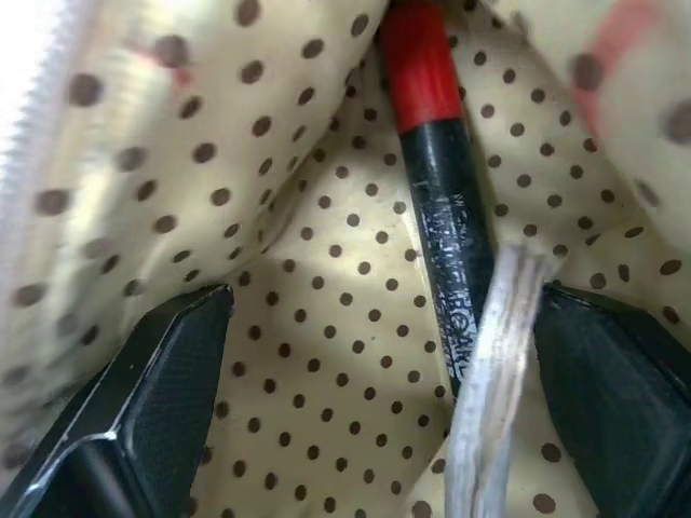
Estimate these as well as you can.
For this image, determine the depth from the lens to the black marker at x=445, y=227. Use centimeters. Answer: 10
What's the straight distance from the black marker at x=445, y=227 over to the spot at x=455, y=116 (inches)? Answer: 1
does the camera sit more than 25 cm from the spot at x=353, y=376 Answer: no
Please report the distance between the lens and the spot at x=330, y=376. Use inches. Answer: 4
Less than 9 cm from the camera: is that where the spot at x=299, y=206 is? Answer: no
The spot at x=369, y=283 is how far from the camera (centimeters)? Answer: 12
